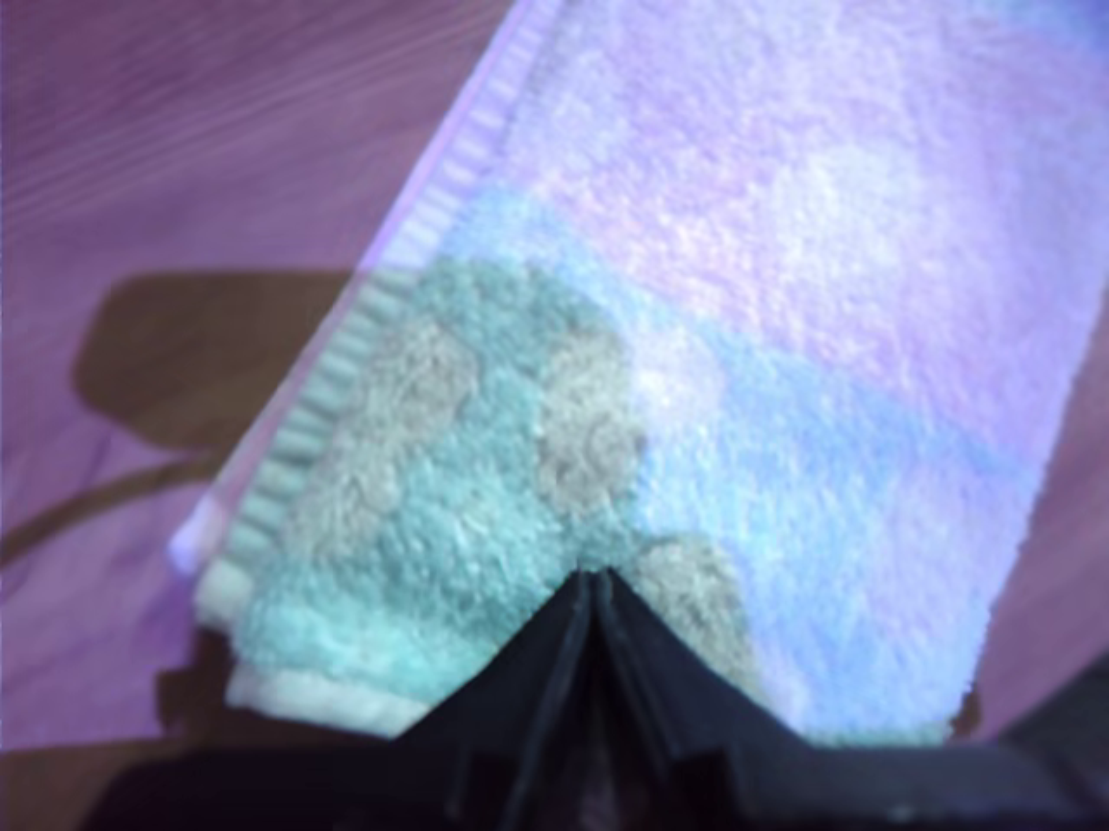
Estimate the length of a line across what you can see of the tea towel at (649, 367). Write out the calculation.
True size ≈ 14.2 cm
Edge pixels: (300, 361), (1073, 376)
Size in the image = √((1073 − 300)² + (376 − 361)²) = 773 px
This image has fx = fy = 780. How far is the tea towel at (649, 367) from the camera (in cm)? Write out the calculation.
Distance from the camera = focal length × true size / size in the image = 780 × 14.2 / 773 = 14.3 cm
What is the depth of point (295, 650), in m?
0.117
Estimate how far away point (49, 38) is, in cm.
14.3
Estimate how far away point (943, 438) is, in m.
0.139
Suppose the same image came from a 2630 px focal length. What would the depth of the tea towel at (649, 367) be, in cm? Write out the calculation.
Distance from the camera = focal length × true size / size in the image = 2630 × 14.2 / 773 = 48.3 cm
